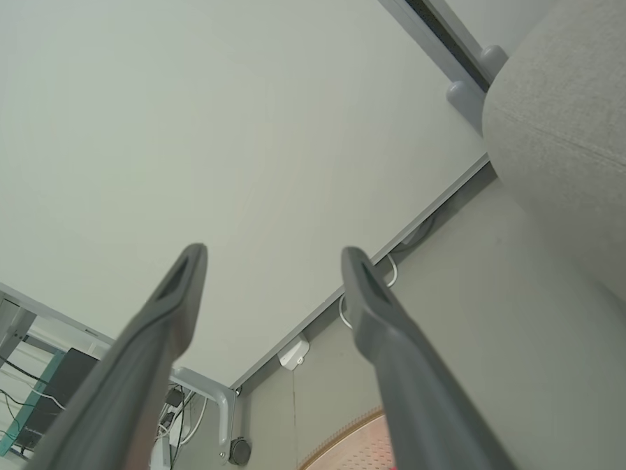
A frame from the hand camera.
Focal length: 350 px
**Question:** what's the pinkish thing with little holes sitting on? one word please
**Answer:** floor

**Question:** Would you say the spot at (181, 171) sits under 27 cm away from the camera? Reply YES or NO.
**Answer:** NO

**Question:** Would you say the pale panel near (147, 129) is behind the sofa near (615, 129), depth-wise, from the camera's view? Reply YES or NO.
**Answer:** YES

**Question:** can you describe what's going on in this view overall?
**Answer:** the view is tilted, with a big pale panel filling much of the frame and a grey floor beside it. there's a rounded grey fabric piece on the right, a pinkish thing with holes at the bottom, and some cables and equipment at the lower left. two grey gripper fingers stick up in front with nothing between them.

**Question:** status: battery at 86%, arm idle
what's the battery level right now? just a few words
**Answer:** it's at 86%

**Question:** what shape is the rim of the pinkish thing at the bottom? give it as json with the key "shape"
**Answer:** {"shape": "round"}

